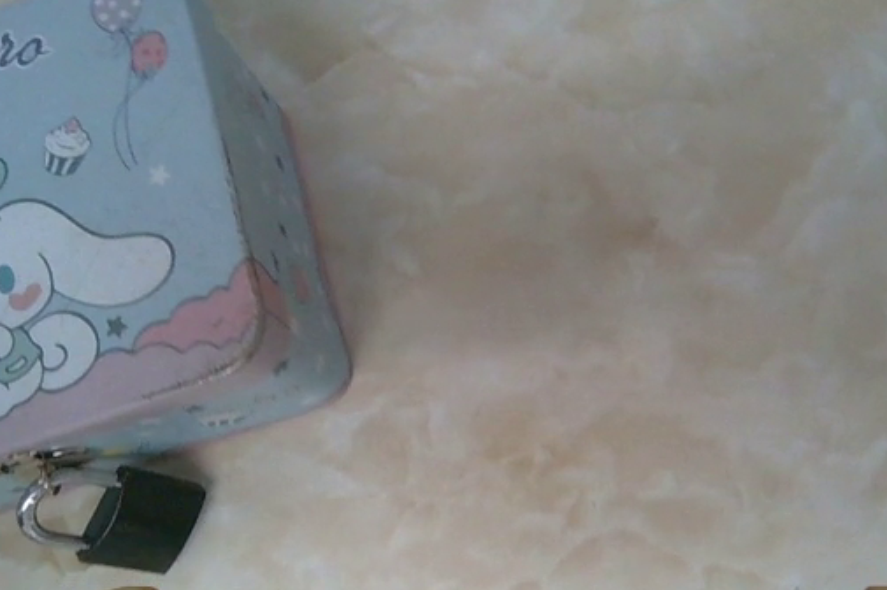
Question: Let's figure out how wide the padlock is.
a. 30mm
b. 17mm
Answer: a

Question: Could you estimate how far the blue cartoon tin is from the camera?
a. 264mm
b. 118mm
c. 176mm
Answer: c

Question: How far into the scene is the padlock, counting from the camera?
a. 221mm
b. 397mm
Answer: a

